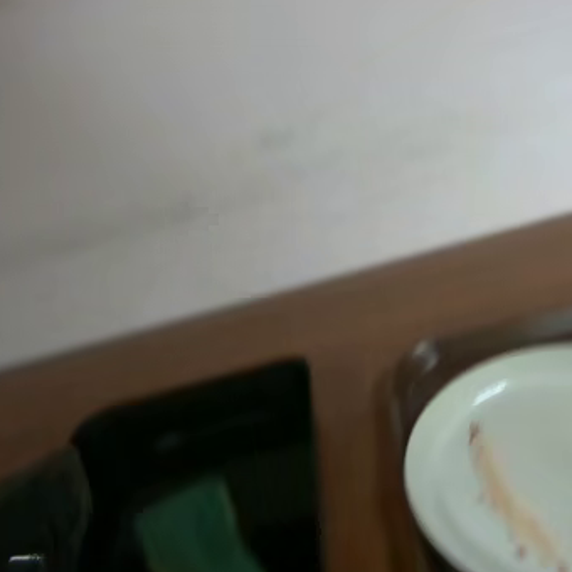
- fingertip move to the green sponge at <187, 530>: 97 mm left; 191 mm down; 142 mm forward
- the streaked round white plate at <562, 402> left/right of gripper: Right
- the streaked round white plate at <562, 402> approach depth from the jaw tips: 214 mm
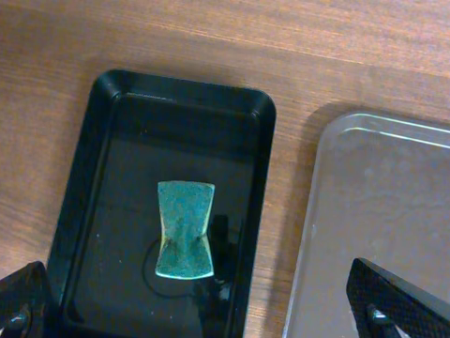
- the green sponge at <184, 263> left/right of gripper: Left
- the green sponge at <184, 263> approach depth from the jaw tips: 146 mm
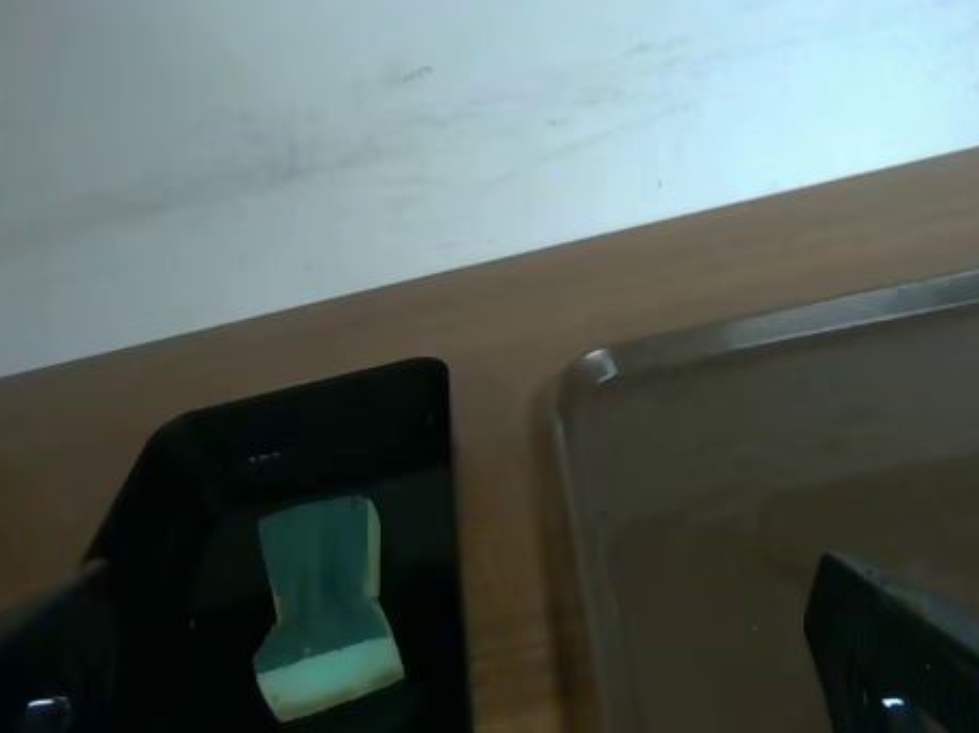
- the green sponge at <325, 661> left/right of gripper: Left
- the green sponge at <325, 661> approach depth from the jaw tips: 113 mm
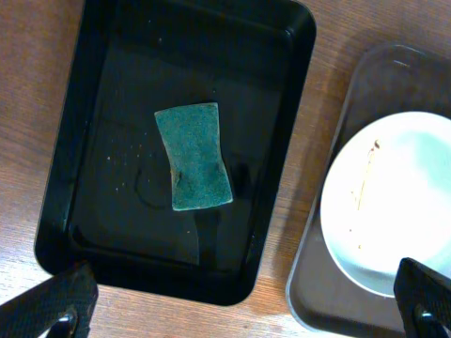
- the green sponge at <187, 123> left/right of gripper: Left
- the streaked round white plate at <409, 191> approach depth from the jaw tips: 208 mm
